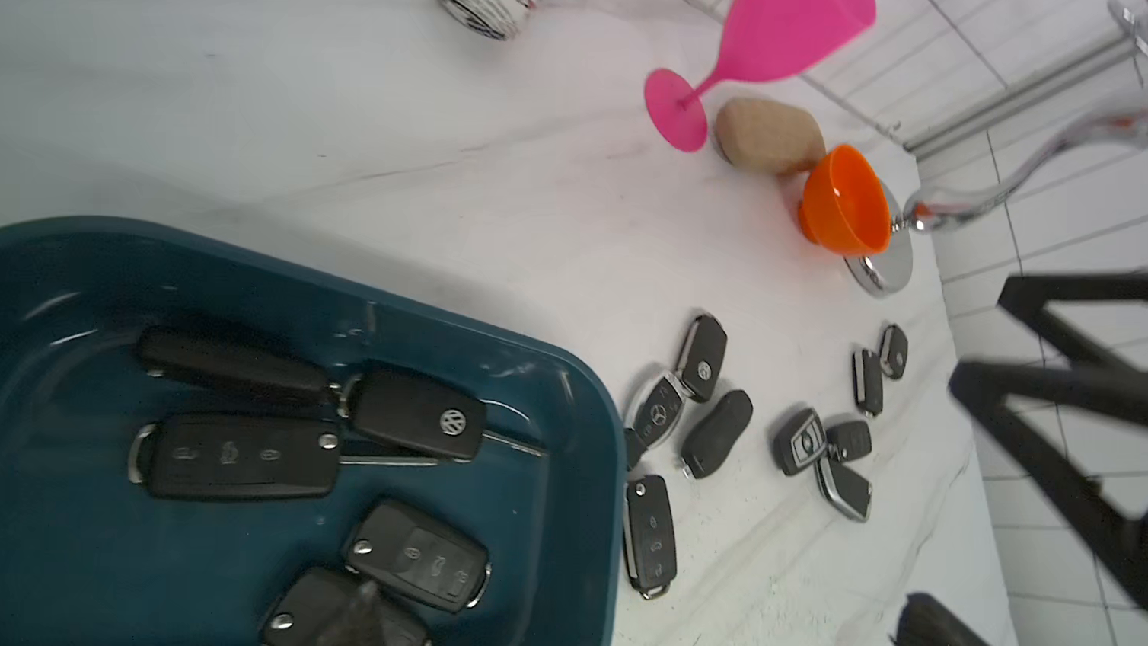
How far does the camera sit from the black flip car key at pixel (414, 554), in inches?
9.3
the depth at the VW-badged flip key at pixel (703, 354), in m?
0.400
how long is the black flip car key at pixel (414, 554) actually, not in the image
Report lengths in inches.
2.6
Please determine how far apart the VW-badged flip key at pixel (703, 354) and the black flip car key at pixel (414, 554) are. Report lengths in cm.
24.0
